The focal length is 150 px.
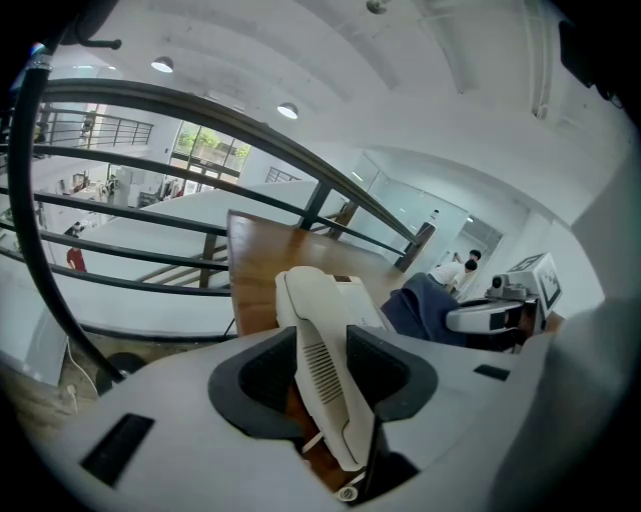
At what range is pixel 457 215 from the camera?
3.64 meters

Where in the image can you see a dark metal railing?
(199, 114)

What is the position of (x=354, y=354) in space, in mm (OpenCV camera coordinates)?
(22, 69, 94)

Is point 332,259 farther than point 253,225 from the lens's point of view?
Yes

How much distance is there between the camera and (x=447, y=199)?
382.7 cm

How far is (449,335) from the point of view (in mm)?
134

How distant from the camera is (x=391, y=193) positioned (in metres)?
5.07

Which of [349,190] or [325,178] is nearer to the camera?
[325,178]

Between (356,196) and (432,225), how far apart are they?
1953 mm

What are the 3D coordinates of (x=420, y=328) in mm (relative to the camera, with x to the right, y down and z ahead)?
(113, 84, 148)

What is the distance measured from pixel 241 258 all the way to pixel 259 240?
0.12 metres

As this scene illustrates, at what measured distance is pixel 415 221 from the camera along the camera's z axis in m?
4.50

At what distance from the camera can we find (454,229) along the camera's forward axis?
146.27 inches

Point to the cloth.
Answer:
[425,307]

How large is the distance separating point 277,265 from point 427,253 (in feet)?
17.18

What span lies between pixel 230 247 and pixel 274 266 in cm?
10.3

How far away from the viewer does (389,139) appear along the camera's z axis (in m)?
2.83

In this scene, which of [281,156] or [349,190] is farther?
[349,190]

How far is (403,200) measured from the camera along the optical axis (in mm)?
4771
